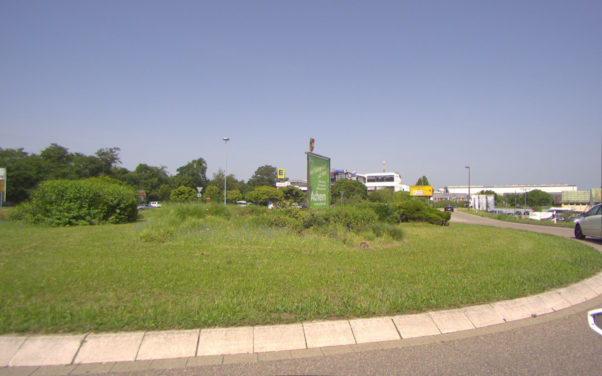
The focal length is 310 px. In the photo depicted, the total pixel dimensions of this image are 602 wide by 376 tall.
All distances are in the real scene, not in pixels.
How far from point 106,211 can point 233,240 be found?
26.9 ft

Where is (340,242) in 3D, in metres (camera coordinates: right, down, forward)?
(0.93, 1.26, 7.71)

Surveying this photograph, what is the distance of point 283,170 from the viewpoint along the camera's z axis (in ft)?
211

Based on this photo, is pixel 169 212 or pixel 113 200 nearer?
pixel 169 212

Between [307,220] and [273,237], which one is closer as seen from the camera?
[273,237]

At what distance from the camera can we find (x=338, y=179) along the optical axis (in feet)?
170

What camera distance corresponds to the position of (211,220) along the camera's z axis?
9300mm

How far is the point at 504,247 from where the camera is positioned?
8005 millimetres

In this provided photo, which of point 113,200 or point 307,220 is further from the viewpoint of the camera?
point 113,200

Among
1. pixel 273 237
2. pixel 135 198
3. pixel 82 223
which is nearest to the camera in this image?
pixel 273 237

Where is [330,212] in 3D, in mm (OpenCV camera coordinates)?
(933, 729, 10399)

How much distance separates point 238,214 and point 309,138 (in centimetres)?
575

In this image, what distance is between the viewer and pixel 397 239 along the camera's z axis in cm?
844

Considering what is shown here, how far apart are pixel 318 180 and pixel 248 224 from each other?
7.07m

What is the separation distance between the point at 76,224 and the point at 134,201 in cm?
347

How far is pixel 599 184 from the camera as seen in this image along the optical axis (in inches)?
2812

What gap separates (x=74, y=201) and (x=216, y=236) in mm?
7907

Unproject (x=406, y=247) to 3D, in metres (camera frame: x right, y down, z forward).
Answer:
(2.42, 1.28, 7.24)

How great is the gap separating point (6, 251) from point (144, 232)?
2.48 meters

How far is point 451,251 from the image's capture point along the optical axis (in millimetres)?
7138

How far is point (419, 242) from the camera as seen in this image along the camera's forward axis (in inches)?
320

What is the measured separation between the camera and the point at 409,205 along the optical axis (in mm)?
16397

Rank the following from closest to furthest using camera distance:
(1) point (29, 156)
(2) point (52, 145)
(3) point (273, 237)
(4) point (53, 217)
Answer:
(3) point (273, 237) → (4) point (53, 217) → (1) point (29, 156) → (2) point (52, 145)
